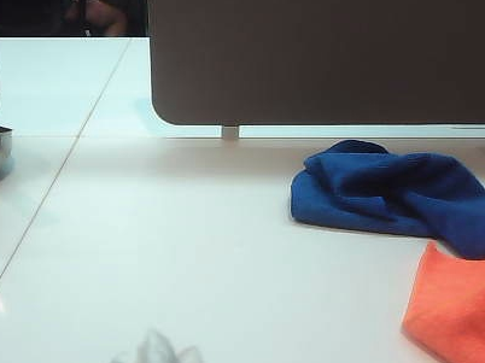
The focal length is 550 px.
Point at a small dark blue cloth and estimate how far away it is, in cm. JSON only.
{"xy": [354, 186], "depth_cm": 50.7}
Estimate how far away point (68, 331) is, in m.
0.372
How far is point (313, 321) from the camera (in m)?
0.380
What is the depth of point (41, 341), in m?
0.363
